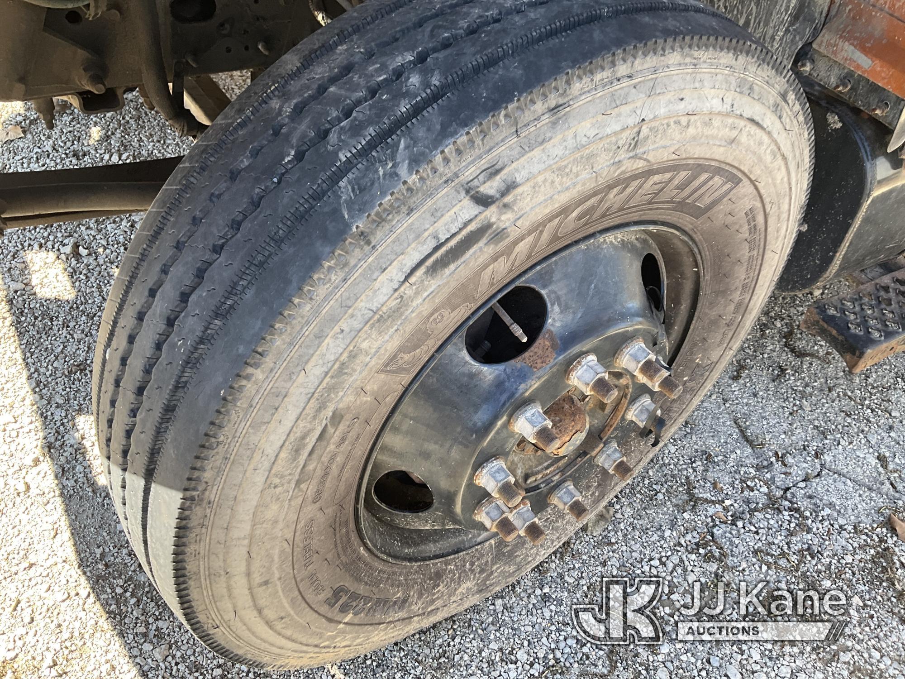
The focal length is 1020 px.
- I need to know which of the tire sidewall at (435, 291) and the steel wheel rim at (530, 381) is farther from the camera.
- That's the steel wheel rim.
